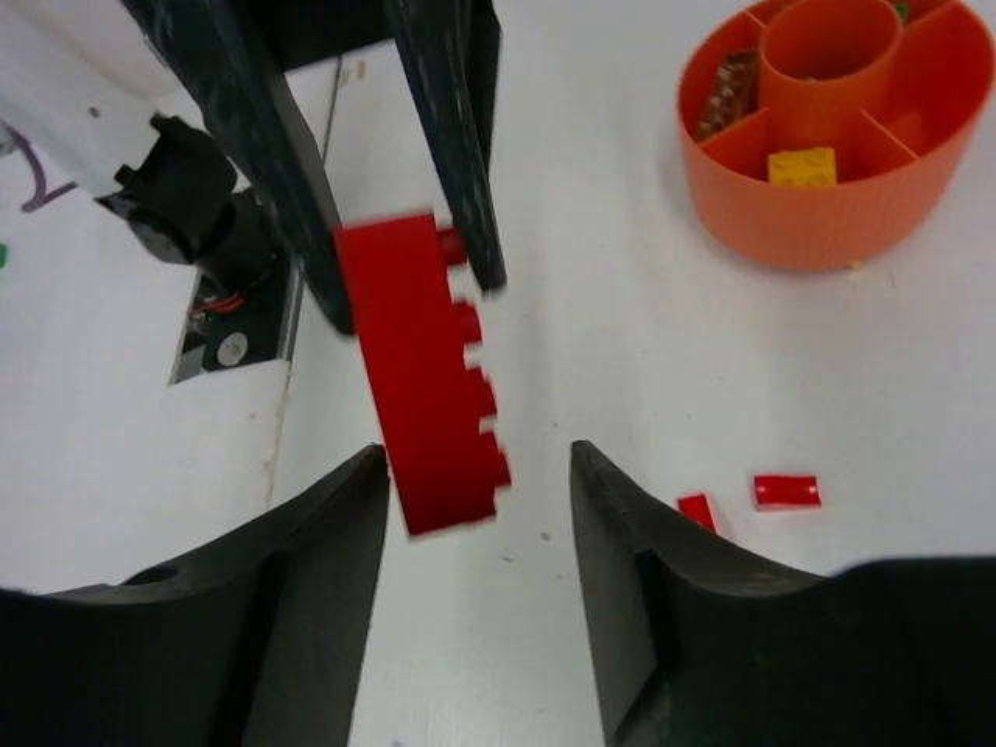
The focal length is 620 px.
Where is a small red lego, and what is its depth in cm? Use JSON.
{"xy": [433, 400], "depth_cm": 12.3}
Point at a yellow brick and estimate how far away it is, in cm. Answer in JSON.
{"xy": [789, 167], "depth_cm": 31.7}
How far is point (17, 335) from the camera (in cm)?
63.4
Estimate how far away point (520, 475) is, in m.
0.386
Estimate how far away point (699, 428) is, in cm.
36.0
